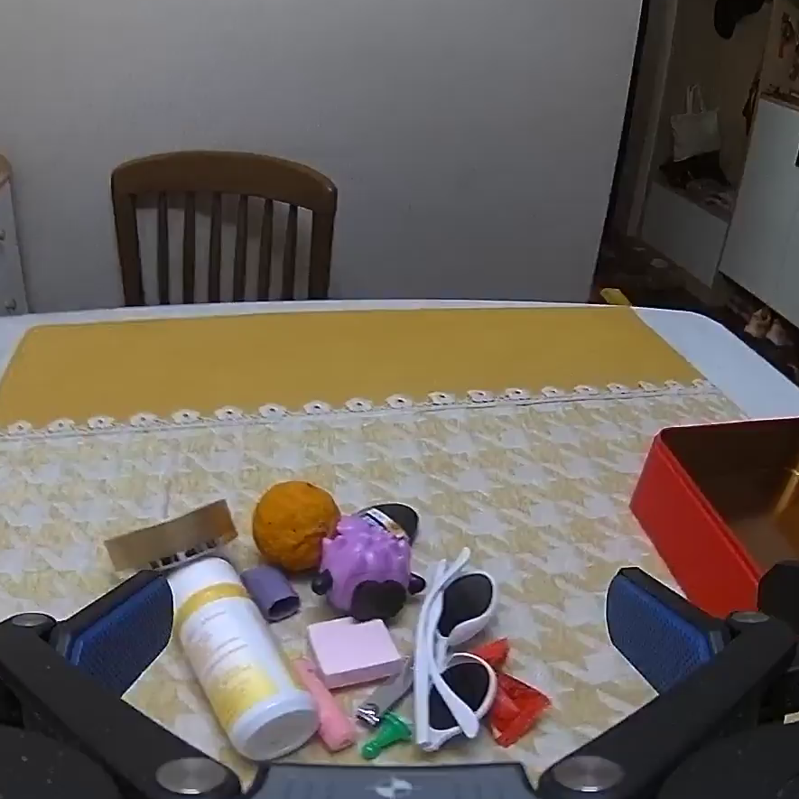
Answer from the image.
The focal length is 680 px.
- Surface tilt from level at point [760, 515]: 3°
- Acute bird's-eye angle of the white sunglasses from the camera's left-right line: 84°
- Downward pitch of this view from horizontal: 34°
